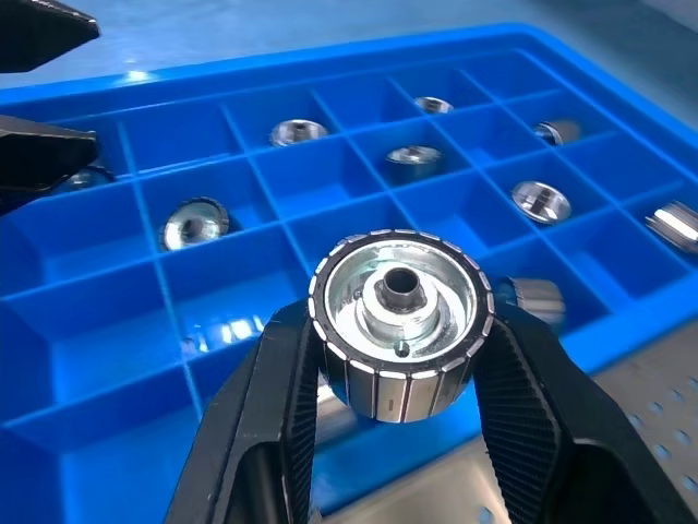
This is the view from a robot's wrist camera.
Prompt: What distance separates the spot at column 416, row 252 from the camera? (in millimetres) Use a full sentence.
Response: From the viewpoint of this photo, the spot at column 416, row 252 is 96mm away.

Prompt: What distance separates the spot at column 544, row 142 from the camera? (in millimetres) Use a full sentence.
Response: From the viewpoint of this photo, the spot at column 544, row 142 is 250mm away.

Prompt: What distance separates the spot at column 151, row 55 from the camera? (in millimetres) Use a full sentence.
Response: From the viewpoint of this photo, the spot at column 151, row 55 is 369mm away.

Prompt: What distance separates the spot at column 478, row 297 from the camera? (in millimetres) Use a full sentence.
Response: From the viewpoint of this photo, the spot at column 478, row 297 is 86mm away.

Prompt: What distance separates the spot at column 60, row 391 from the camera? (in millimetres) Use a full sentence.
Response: From the viewpoint of this photo, the spot at column 60, row 391 is 180mm away.

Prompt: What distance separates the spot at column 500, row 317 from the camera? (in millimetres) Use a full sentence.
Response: From the viewpoint of this photo, the spot at column 500, row 317 is 82mm away.

